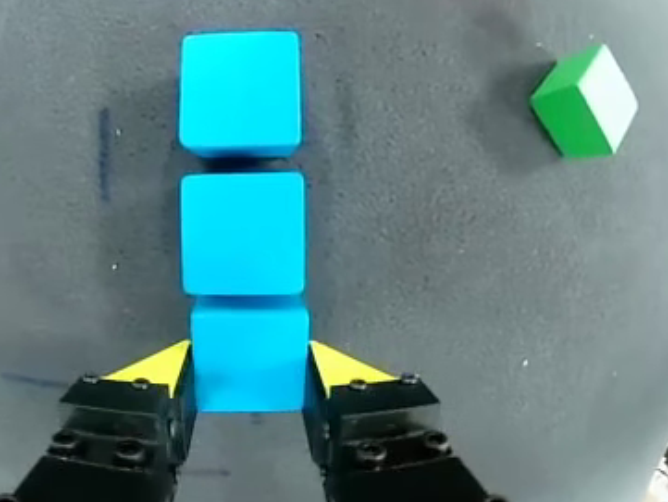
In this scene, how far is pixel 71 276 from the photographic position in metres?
0.112

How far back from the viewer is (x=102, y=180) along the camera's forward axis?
110mm

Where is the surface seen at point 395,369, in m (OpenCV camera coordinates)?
(0.023, 0.043, 0.137)

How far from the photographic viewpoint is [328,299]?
0.422 feet

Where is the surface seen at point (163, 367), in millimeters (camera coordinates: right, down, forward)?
(-41, 31, 88)

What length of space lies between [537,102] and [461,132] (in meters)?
0.037

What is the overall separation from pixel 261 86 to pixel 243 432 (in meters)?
0.117

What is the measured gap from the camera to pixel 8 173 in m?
0.102

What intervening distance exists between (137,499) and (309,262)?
3.45 inches

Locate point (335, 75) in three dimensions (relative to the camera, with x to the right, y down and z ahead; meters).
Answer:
(0.002, -0.057, 0.119)

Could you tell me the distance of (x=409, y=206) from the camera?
12.9 centimetres

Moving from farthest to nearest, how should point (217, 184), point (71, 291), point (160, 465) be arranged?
point (71, 291) → point (217, 184) → point (160, 465)

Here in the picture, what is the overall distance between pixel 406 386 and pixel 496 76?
114mm

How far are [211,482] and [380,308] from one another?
0.096 metres

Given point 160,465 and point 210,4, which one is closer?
point 160,465

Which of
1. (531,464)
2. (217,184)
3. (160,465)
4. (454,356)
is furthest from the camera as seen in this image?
(531,464)

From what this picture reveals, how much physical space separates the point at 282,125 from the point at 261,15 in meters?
0.054

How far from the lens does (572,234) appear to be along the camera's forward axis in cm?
14.5

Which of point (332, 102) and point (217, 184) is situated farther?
point (332, 102)

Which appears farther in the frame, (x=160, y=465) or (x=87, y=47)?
(x=87, y=47)

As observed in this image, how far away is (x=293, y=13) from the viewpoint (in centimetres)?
11.4

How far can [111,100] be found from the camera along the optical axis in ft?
0.350

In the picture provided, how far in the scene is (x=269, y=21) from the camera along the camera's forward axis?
11.2 cm
